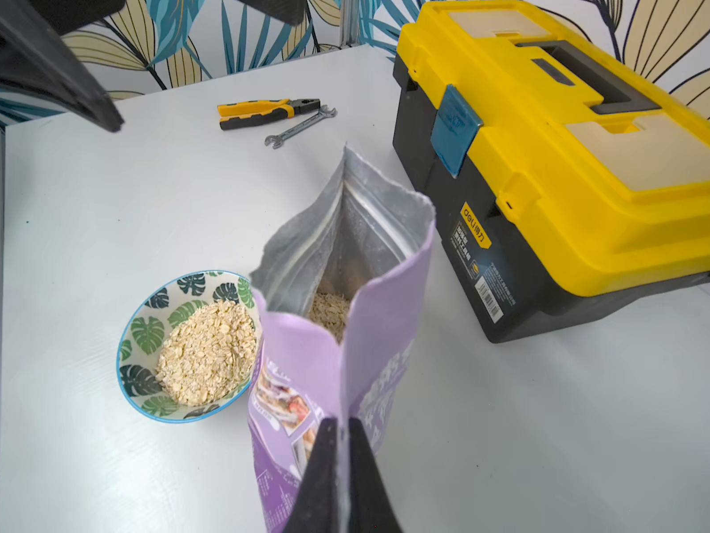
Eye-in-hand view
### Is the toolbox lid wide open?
No, it's closed.

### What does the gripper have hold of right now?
It is holding an open purple bag with oats inside.

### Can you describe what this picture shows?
A gripper holds an open purple bag of oats over a white table with a leaf-patterned bowl of oats, a yellow and black toolbox, pliers and a wrench.

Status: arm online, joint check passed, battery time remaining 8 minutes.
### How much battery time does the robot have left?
The robot has 8 minutes of battery time remaining.

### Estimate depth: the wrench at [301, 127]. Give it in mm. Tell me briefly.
Depth: 498 mm.

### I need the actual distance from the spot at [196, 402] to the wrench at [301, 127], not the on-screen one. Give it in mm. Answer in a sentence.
That's roughly 416 mm.

